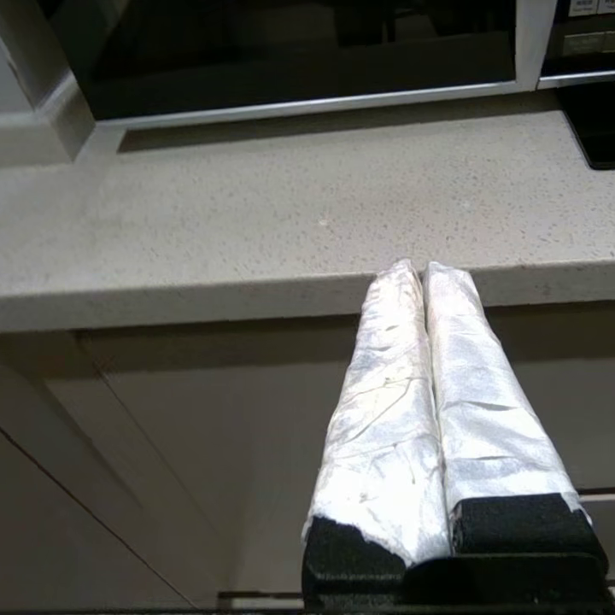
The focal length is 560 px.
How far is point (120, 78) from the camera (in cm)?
44.3
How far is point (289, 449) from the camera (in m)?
0.539
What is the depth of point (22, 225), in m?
0.436
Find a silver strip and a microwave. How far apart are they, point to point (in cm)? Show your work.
Silver strip: pixel (299, 108), depth ≈ 46.4 cm
Microwave: pixel (181, 62), depth ≈ 43.8 cm
Difference in the image plane ≈ 9.5 cm
Depth difference = 46.4 - 43.8 = 2.6 cm
Straight-line distance = √(difference in the image plane² + depth difference²) = √(9.5² + 2.6²) = 9.8 cm
